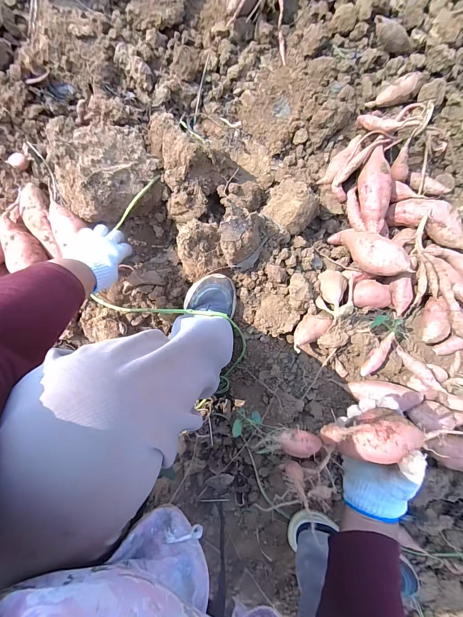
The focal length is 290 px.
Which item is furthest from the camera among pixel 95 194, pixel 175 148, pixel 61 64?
pixel 61 64

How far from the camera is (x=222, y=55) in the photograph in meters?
0.702

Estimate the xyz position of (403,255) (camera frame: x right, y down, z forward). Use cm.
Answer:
(33.8, -10.4, 57.2)

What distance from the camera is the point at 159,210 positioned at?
63.2cm

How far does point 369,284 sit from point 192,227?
0.391 meters

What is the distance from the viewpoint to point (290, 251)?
58.0 cm

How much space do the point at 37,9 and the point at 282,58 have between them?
0.590 meters

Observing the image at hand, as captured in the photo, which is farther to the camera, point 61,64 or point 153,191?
point 61,64

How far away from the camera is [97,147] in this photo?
52.6cm

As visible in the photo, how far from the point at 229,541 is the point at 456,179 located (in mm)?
1017

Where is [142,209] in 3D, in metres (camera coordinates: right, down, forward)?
(-0.186, -0.206, 0.605)

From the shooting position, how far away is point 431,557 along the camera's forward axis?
2.129 ft

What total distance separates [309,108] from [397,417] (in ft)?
2.270

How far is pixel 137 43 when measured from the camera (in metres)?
0.670

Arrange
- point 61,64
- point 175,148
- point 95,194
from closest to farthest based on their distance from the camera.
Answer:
point 95,194, point 175,148, point 61,64

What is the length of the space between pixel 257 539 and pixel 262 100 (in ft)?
3.368

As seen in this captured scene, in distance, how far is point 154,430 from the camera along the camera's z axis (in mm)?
255

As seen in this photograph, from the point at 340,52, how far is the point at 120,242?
678 mm

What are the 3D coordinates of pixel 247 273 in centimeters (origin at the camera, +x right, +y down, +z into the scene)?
(3.2, -7.1, 59.1)

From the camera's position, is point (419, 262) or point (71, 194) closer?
point (71, 194)

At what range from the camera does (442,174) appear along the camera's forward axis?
73.0 cm

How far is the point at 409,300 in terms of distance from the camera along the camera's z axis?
2.030ft
